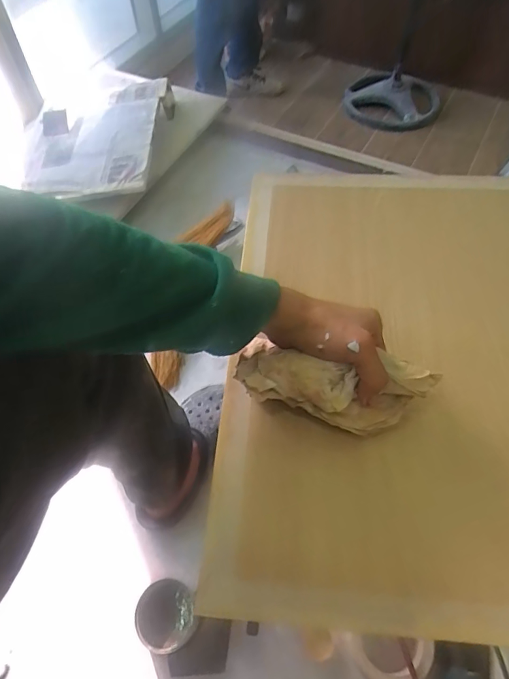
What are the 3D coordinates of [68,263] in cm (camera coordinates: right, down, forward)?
(-12.1, -5.0, 28.9)

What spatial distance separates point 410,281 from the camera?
485mm

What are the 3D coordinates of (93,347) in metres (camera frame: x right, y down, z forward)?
(-0.119, 0.006, 0.326)

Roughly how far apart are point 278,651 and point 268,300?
1.723ft

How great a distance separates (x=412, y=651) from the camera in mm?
563

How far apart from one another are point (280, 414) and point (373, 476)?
3.77 inches

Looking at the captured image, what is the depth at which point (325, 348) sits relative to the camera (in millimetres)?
360

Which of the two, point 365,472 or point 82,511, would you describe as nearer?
point 365,472

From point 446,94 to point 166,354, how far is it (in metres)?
1.819

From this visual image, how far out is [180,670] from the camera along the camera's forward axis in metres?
0.607

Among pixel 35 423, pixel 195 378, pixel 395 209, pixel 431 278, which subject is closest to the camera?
pixel 35 423

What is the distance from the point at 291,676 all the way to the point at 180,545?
0.751 feet

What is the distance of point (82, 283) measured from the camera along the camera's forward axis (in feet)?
0.978

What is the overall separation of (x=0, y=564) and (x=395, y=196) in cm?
56.7

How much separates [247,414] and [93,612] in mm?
449

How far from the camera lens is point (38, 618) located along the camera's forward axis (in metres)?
0.623

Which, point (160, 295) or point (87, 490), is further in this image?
point (87, 490)

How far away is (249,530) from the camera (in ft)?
1.201

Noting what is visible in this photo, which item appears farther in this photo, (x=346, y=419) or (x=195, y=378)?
(x=195, y=378)

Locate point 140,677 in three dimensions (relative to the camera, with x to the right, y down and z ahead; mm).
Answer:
(-154, 457, 600)

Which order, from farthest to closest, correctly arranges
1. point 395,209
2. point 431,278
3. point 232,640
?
point 232,640, point 395,209, point 431,278

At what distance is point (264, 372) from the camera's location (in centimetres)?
37.3

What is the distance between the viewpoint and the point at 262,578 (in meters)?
0.346
